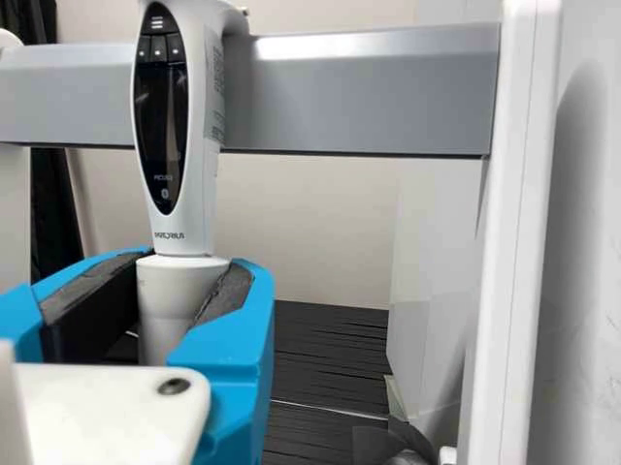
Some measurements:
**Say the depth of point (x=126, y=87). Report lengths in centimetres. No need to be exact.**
21

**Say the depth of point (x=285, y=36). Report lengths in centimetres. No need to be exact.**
19

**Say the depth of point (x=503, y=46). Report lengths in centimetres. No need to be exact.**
16

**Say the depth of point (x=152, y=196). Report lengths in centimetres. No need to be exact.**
12

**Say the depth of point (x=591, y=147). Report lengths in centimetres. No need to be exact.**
17

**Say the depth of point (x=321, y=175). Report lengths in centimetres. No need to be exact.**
84

